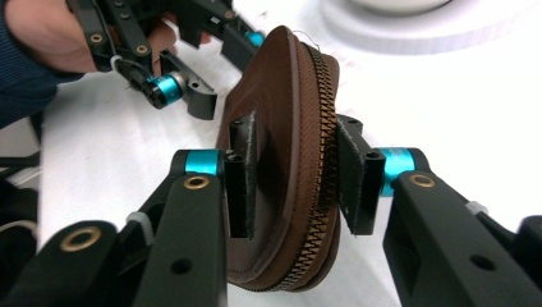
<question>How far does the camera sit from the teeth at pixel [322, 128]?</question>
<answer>about 9.7 centimeters</answer>
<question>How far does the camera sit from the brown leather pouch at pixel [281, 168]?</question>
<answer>about 9.5 centimeters</answer>
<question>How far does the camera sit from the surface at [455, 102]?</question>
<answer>about 16.5 centimeters</answer>
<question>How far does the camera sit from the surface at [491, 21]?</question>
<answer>about 17.9 centimeters</answer>
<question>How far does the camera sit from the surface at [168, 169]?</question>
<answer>about 19.8 centimeters</answer>
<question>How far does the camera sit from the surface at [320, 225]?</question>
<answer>about 9.0 centimeters</answer>
